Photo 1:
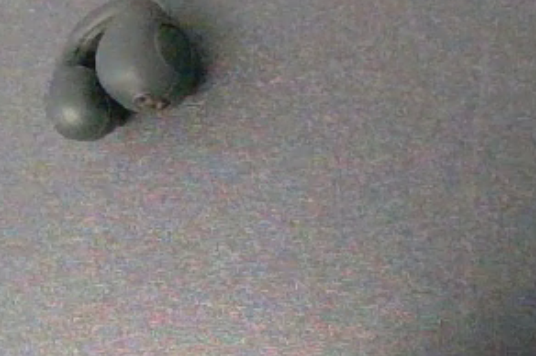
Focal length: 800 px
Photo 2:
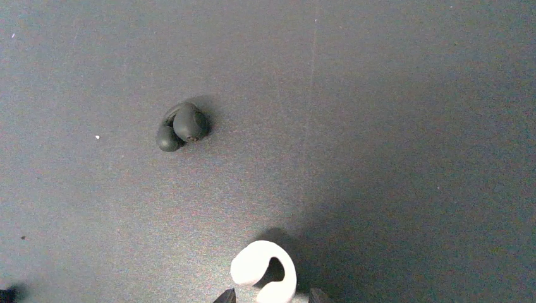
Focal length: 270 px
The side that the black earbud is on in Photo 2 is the left.
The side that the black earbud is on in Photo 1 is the left.
